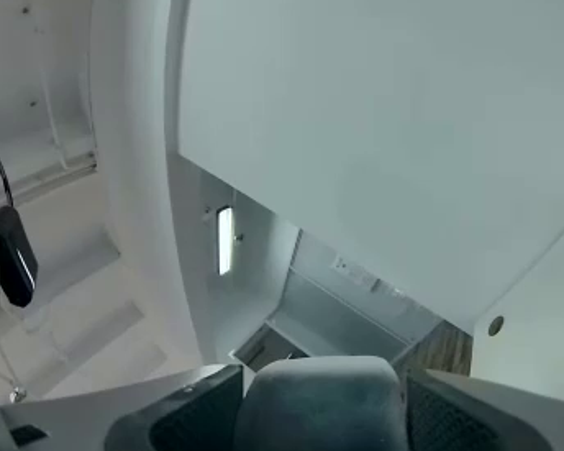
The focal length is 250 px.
distance from camera to the spot at (x=153, y=118) - 1.171 m
distance from camera to the spot at (x=246, y=220) - 3.966 m
distance from camera to the spot at (x=350, y=115) - 0.618 m
distance from camera to the spot at (x=353, y=182) - 0.693 m
